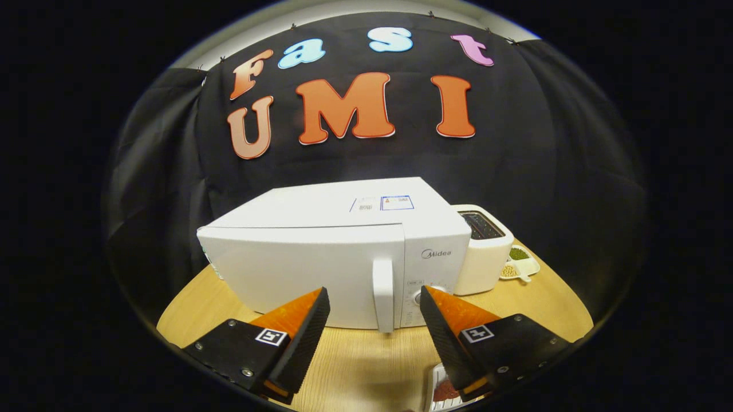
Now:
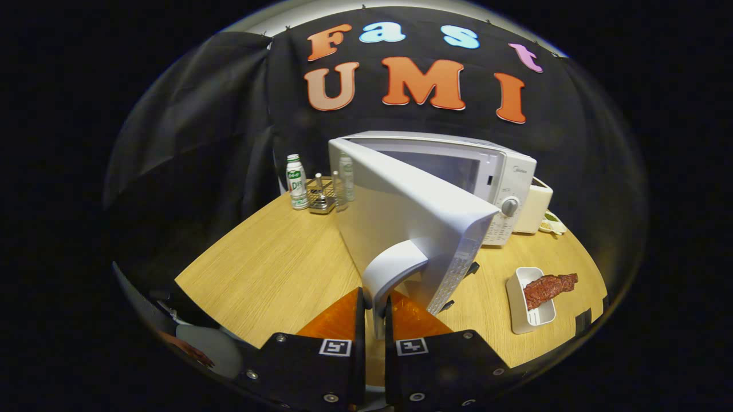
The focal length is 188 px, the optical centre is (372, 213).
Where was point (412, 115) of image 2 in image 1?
[334, 153]
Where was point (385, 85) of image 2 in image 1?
[300, 120]
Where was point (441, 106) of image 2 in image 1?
[365, 135]
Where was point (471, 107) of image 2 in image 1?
[403, 129]
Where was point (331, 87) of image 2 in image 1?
[250, 130]
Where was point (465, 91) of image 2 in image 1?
[394, 110]
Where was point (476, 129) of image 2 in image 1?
[414, 156]
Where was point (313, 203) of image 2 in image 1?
hidden
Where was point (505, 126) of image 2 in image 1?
[450, 144]
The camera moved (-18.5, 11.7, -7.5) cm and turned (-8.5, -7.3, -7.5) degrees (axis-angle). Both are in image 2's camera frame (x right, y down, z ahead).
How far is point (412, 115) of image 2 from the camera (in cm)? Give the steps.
Same point in image 1: (334, 153)
Lens distortion: too large to triangulate
Depth ≈ 65.9 cm
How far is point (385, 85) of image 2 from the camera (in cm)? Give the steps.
Same point in image 1: (300, 120)
Lens distortion: too large to triangulate
Depth ≈ 60.5 cm
